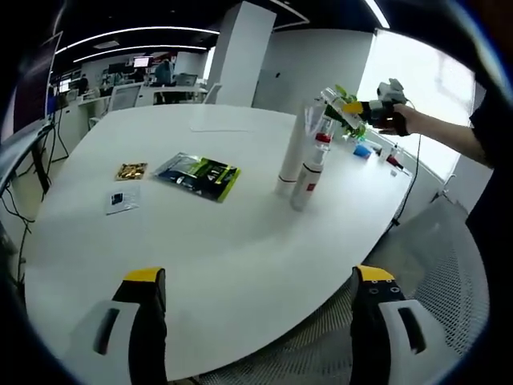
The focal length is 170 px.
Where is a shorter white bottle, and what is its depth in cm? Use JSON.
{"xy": [313, 168], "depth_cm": 25.5}
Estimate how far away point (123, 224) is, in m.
0.18
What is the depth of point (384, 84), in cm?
26.7
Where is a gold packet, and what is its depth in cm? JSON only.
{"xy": [131, 172], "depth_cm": 27.0}
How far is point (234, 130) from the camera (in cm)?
59.7
